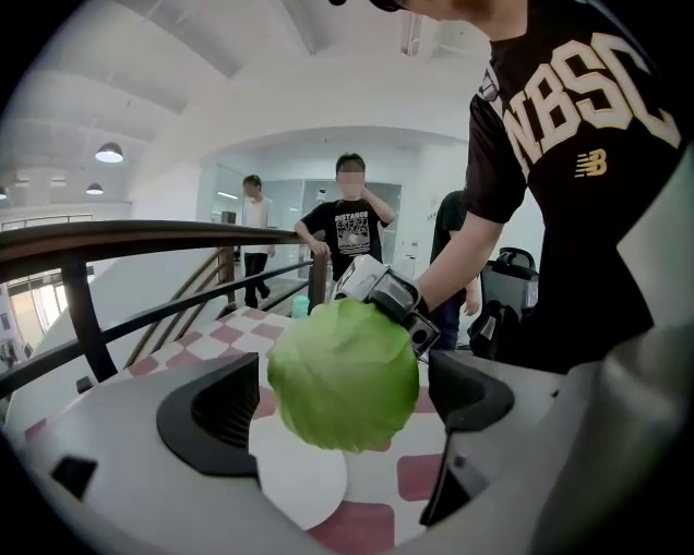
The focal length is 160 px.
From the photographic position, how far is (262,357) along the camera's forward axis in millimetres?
315

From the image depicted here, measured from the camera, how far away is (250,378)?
79 millimetres

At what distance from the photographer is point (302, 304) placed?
0.637 metres

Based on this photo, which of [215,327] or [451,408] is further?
[215,327]

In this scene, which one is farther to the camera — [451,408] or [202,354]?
[202,354]

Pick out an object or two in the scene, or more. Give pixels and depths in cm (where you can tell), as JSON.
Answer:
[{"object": "railing", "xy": [316, 278], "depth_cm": 141.5}, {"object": "white dish", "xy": [299, 480]}, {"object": "cabbage", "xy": [343, 375]}]

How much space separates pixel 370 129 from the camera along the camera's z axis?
1338 mm

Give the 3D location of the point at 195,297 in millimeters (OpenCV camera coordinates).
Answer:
(-487, 64, 421)

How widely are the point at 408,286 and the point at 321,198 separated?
1485 millimetres

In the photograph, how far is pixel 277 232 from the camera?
78.0cm

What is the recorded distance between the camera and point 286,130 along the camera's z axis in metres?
1.463

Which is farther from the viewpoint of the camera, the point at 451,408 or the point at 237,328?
the point at 237,328

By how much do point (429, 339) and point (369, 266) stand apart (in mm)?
114

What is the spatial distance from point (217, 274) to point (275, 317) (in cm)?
193.9

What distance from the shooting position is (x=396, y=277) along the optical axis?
0.199 metres

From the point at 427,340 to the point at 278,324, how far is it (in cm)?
41.8

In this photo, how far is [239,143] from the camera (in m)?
1.605

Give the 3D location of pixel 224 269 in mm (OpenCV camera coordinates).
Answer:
(-1634, -100, 1900)
